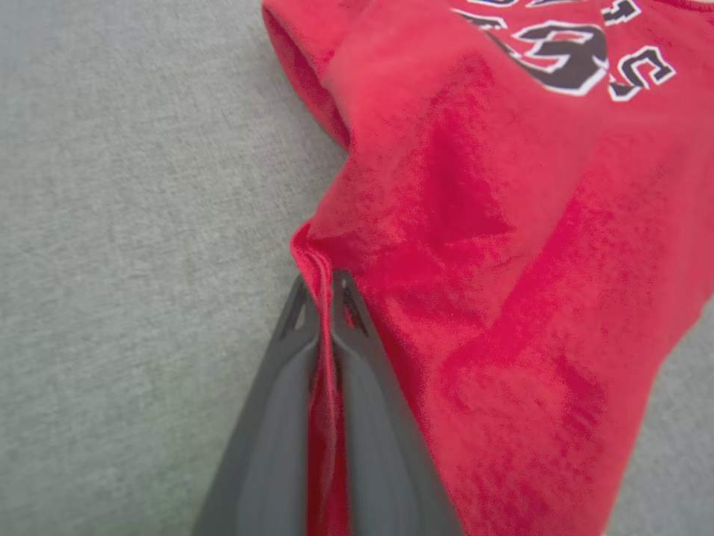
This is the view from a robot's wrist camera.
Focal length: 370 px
Input: Of the spot at pixel (x=47, y=22) and the spot at pixel (x=251, y=173), which lies nearer to the camera?
a. the spot at pixel (x=47, y=22)
b. the spot at pixel (x=251, y=173)
Output: b.
Input: Estimate the camera's range to the spot at pixel (x=640, y=481).
a. 109 mm
b. 198 mm
Output: a.
Input: How far is the spot at pixel (x=257, y=169) from me, looking through this camera?
a. 271 mm
b. 125 mm
Output: b.
Input: So how far away from us is the spot at pixel (x=298, y=212) in this picture?
a. 32 mm
b. 62 mm
c. 16 mm
d. 120 mm
Output: d.
Input: Distance of the spot at pixel (x=216, y=253) from camera < 210 mm?
a. Yes
b. No
Output: a.
Input: Could you work out the distance between the spot at pixel (x=47, y=22) and the spot at pixel (x=251, y=173)?
a. 19 mm
b. 139 mm
c. 72 mm
d. 37 mm
Output: b.
Input: Depth to the spot at pixel (x=491, y=187), please.
a. 208 mm
b. 456 mm
c. 1000 mm
d. 95 mm
Output: d.
